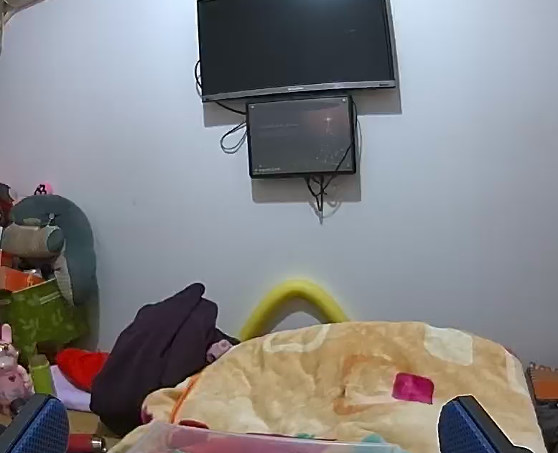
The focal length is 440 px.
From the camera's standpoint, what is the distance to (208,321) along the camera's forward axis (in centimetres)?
113.6

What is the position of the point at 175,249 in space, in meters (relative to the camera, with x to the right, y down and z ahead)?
(-0.432, 0.093, 1.826)

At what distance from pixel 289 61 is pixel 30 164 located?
1.327m

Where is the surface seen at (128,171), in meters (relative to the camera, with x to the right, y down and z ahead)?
(-0.642, -0.247, 1.827)

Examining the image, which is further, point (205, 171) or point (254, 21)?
point (205, 171)

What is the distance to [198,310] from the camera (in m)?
1.156

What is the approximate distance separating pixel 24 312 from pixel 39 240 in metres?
0.363

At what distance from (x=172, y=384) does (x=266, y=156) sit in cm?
94.4

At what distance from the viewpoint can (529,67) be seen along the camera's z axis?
57.20 inches

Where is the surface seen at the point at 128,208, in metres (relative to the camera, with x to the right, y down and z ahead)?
(-0.645, -0.086, 1.847)

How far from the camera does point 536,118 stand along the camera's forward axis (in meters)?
1.472

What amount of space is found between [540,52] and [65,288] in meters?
2.173

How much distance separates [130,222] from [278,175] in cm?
69.4

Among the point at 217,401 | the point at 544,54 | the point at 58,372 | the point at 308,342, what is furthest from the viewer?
the point at 544,54

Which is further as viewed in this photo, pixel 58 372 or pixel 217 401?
pixel 58 372

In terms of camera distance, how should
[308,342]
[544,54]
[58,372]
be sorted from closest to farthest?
[308,342] < [58,372] < [544,54]

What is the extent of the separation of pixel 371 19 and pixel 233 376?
4.305ft

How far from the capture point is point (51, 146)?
1.894 meters

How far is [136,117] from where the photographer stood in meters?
1.795

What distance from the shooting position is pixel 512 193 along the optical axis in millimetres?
1528

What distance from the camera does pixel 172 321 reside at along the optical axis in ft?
3.604

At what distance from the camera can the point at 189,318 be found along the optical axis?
1118mm

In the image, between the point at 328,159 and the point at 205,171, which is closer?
the point at 328,159
